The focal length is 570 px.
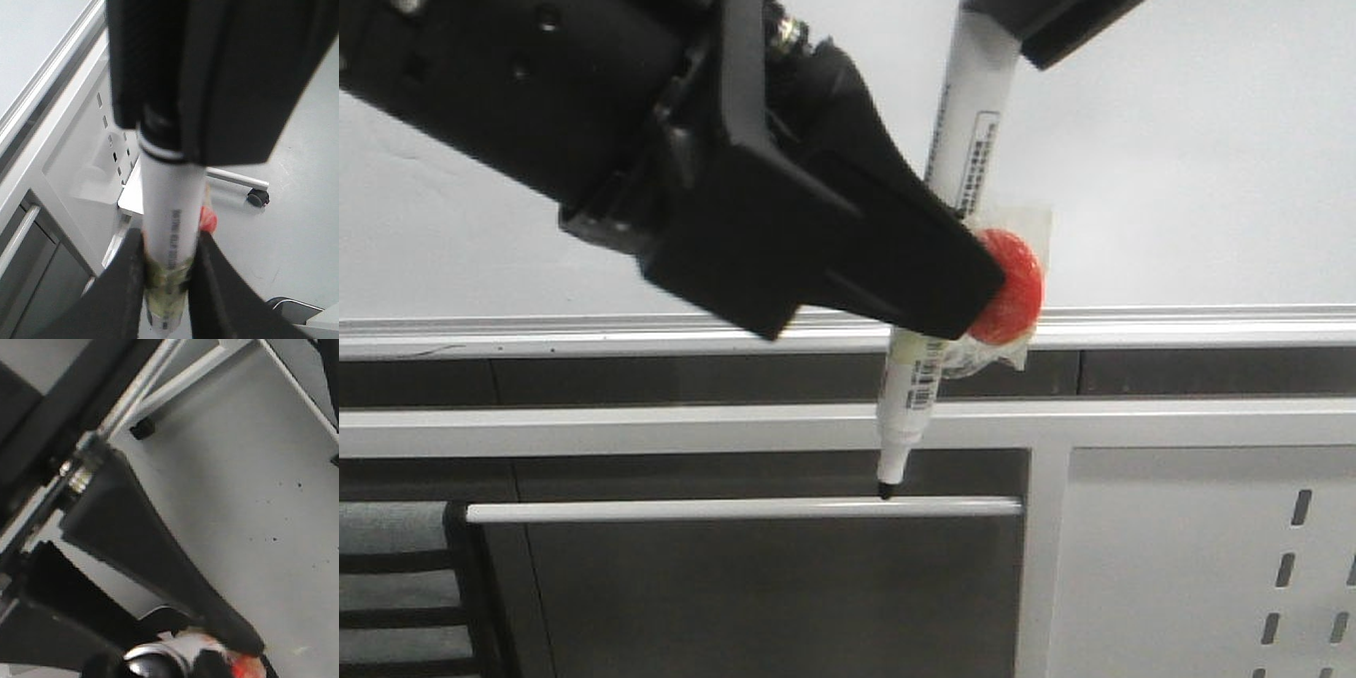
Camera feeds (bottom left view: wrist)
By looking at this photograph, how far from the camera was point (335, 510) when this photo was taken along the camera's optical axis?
3.600 ft

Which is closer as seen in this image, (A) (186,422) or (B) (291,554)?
(B) (291,554)

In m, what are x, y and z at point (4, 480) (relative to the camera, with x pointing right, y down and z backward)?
(-0.039, -0.007, -0.136)

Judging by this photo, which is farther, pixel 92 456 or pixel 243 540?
pixel 243 540

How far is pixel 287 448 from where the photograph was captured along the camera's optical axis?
3.844ft

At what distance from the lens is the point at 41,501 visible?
15.1 cm

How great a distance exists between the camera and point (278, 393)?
121.3cm

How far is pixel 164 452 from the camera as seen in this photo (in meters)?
1.267

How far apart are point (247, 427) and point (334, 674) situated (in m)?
0.523

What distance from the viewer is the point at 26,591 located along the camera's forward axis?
5.59 inches

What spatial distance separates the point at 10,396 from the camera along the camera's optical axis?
0.137 meters

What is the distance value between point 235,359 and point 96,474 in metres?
1.183

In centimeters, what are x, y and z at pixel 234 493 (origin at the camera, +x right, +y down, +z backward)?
(13.2, -3.1, -118.5)

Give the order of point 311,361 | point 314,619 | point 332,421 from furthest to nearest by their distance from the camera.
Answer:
1. point 314,619
2. point 332,421
3. point 311,361

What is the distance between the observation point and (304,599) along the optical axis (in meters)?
1.069

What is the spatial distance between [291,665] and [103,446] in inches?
38.53

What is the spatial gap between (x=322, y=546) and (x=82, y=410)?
0.993 m

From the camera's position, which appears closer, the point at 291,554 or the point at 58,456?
the point at 58,456

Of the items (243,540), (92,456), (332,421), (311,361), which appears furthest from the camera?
(243,540)

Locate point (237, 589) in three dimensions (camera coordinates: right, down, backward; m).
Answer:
(0.133, 0.158, -1.115)

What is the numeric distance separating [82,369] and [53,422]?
0.016m

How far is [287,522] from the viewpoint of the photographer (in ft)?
3.694

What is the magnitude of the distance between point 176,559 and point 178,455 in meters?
1.112
